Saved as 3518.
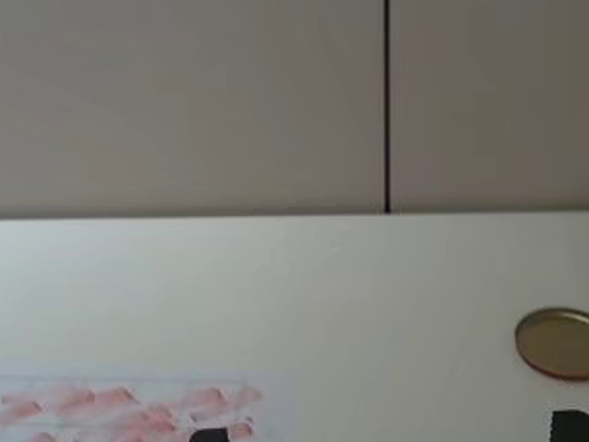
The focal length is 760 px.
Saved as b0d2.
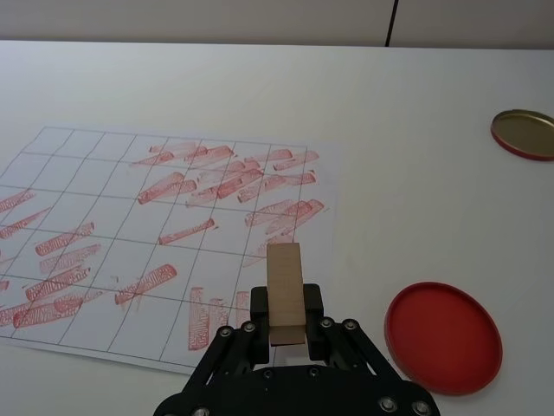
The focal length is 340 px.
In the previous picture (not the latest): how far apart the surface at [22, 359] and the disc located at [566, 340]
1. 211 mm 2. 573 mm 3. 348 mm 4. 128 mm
3
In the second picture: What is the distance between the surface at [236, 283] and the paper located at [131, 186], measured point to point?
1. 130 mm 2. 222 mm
1
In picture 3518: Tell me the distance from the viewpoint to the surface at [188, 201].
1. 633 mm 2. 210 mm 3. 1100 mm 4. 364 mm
1
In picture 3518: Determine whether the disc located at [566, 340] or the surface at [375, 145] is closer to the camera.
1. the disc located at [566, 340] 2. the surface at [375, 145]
1
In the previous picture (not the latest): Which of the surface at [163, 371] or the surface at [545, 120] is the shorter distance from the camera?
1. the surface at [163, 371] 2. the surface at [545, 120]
1
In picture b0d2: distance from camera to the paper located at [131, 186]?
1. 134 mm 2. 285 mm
2
